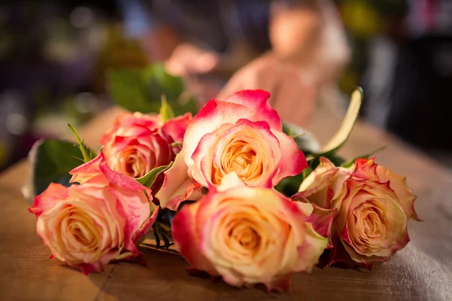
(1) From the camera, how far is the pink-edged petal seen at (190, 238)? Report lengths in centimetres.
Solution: 29.9 centimetres
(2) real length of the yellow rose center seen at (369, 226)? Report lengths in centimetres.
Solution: 2.4 centimetres
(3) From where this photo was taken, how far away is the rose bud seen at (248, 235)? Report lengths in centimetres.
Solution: 29.7 centimetres
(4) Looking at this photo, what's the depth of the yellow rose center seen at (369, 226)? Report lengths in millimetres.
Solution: 334 millimetres
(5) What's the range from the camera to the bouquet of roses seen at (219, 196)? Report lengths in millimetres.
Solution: 294 millimetres
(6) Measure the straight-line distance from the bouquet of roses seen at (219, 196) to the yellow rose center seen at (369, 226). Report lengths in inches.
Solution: 3.2 inches
